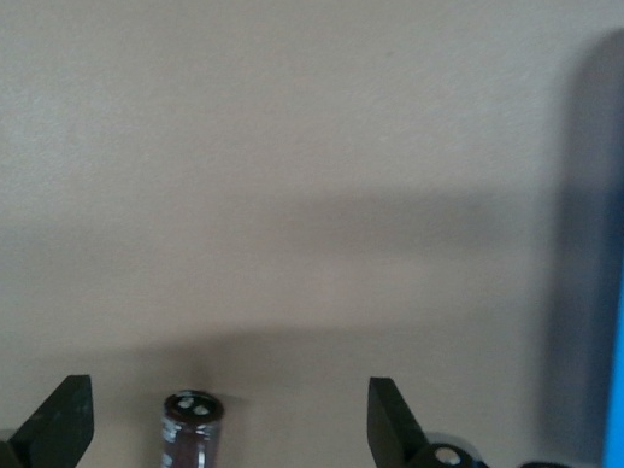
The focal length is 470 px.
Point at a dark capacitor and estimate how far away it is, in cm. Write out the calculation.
Location: (190, 451)
Endpoints: (163, 449), (217, 452)
Apparent size = √((217 − 163)² + (452 − 449)²) = 54 px
Actual size ≈ 2.5 cm
Distance = focal length × actual size ÷ apparent size = 470 × 2.5 ÷ 54 = 21.8 cm
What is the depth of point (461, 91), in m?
0.223
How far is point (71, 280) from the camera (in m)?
0.228
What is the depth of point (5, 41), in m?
0.215
